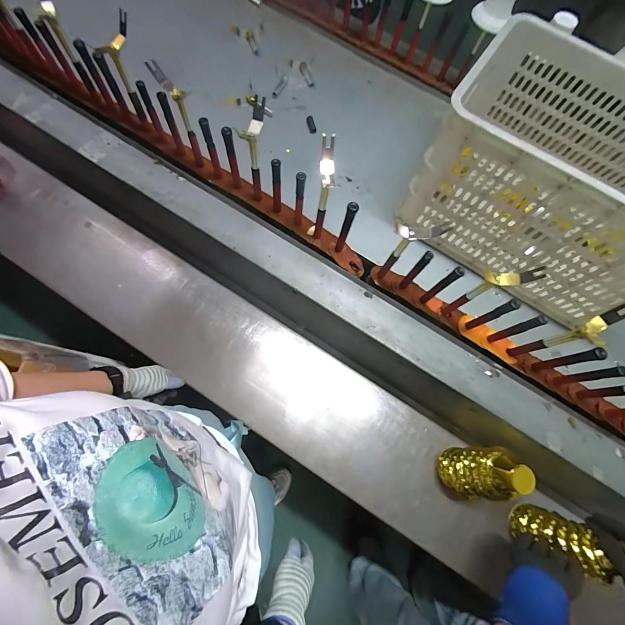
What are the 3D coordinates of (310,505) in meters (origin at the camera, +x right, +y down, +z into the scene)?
(-0.010, 0.805, 1.302)

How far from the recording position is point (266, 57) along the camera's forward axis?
2.900 feet

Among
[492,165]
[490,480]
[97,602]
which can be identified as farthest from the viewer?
[490,480]

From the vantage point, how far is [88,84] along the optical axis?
0.744m

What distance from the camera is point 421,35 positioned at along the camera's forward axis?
2.832 feet

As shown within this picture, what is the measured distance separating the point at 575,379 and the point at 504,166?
0.413 m

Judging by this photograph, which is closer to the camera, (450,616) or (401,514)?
(401,514)

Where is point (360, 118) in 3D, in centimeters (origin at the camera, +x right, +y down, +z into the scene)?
(13.6, -55.2, 88.8)

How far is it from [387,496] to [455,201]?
64.8 centimetres

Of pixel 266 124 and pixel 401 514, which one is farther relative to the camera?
pixel 266 124

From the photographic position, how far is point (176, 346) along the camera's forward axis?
77.4 centimetres

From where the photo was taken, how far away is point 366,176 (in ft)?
2.955

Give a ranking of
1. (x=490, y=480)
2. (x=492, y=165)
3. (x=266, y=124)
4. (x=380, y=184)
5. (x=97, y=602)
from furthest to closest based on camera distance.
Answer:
(x=380, y=184) → (x=266, y=124) → (x=490, y=480) → (x=492, y=165) → (x=97, y=602)

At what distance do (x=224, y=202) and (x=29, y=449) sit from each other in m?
0.610

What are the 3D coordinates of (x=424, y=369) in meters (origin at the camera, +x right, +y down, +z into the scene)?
(0.227, 0.115, 0.631)

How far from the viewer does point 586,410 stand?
62.9cm

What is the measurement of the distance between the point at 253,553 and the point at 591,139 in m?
1.023

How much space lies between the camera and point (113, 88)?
27.69 inches

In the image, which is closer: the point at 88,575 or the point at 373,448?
the point at 88,575

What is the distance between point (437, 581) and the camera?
1.128 m

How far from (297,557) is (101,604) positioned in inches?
17.85

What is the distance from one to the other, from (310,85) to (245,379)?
814 mm

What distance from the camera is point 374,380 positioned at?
0.806 meters
